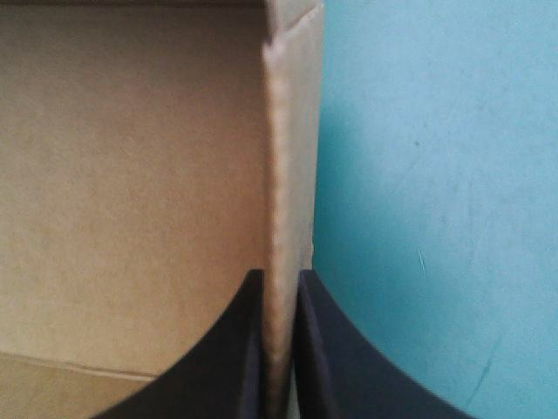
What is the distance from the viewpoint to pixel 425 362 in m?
0.200

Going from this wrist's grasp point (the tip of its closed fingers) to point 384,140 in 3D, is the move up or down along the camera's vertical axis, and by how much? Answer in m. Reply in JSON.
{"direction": "up", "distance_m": 0.056}

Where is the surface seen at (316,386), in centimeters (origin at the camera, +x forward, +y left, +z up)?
(7.1, -0.6, -3.2)

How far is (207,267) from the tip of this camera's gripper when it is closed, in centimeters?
7.8

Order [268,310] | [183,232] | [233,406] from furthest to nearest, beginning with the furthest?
[183,232], [268,310], [233,406]

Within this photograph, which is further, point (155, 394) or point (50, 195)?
point (50, 195)

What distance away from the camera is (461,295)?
19.9 cm

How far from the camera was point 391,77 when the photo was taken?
0.212m

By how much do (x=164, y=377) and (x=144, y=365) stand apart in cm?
15.4

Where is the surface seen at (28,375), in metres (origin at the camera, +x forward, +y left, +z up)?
(0.210, 0.121, -0.090)

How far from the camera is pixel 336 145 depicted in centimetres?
21.5

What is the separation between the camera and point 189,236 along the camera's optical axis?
7.53 inches

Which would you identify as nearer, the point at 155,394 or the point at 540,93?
the point at 155,394

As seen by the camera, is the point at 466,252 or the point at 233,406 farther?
the point at 466,252

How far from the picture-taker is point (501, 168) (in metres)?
0.199

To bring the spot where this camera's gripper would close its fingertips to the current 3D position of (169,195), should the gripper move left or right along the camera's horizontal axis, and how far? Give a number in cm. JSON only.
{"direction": "left", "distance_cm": 4.9}

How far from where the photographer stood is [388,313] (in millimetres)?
204

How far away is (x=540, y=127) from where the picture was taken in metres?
0.196

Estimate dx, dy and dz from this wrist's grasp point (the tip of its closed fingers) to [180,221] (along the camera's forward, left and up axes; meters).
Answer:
(0.069, 0.044, 0.018)

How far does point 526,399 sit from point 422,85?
0.486ft

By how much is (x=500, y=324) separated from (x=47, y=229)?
21.2 cm

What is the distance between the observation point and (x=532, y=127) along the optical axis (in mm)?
197

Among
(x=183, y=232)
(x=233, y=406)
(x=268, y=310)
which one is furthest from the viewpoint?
(x=183, y=232)

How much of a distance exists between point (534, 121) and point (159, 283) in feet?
0.609

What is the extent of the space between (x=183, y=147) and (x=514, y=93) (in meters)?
0.152

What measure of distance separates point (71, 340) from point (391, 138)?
0.185 metres

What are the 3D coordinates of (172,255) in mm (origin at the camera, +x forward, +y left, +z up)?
(194, 48, -30)
